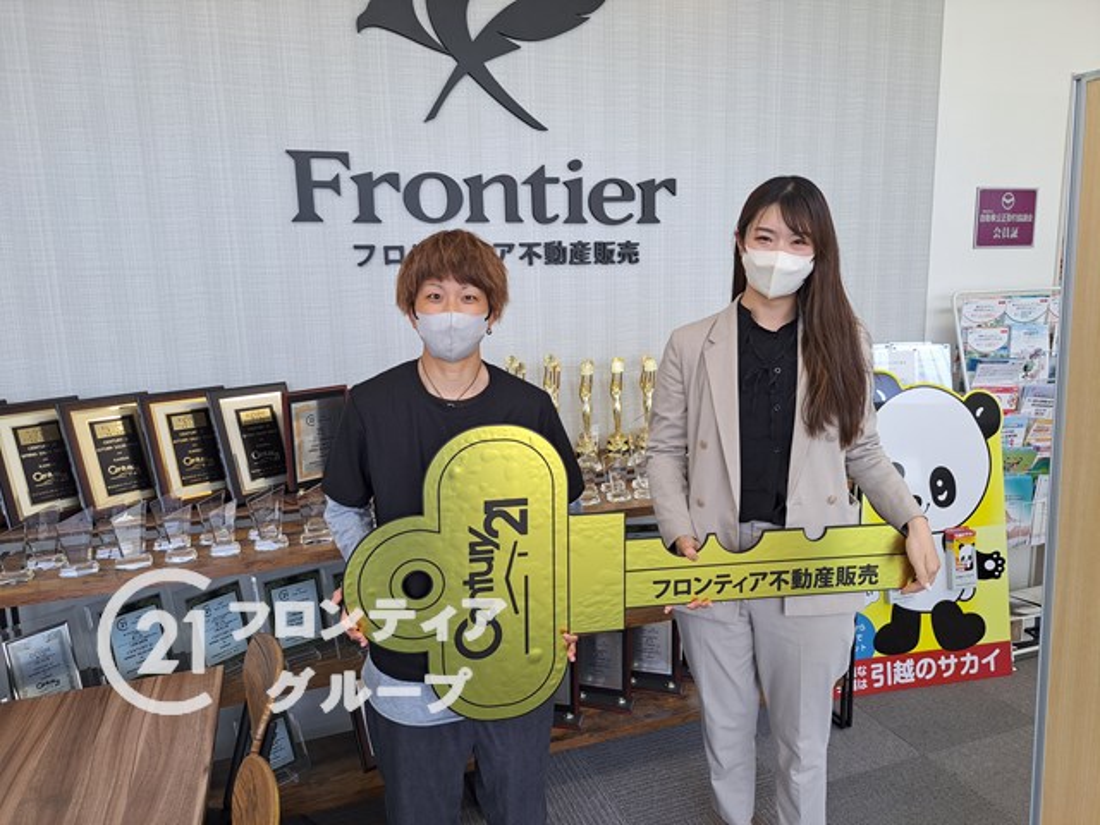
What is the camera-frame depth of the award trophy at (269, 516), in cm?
222.1
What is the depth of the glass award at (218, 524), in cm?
218.1
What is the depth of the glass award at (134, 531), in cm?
210.4
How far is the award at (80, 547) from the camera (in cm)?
178.1
